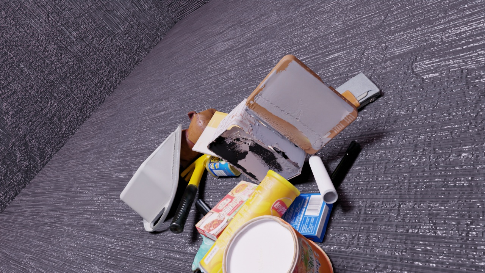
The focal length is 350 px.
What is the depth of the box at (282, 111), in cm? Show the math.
Edge pixels: (323, 81), (238, 169)
True span ≈ 24.1 cm
Apparent span = √((323 - 238)² + (169 - 81)²) = 122 px
Distance = focal length × true span / apparent span = 350 × 24.1 / 122 = 69.1 cm
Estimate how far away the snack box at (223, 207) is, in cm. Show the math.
Edge pixels: (245, 181), (203, 235)
True span ≈ 14.6 cm
Apparent span = √((245 - 203)² + (235 - 181)²) = 68 px
Distance = focal length × true span / apparent span = 350 × 14.6 / 68 = 75.1 cm
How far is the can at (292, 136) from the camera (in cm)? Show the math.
Edge pixels: (268, 119), (315, 153)
True span ≈ 13.3 cm
Apparent span = √((315 - 268)² + (153 - 119)²) = 58 px
Distance = focal length × true span / apparent span = 350 × 13.3 / 58 = 80.3 cm
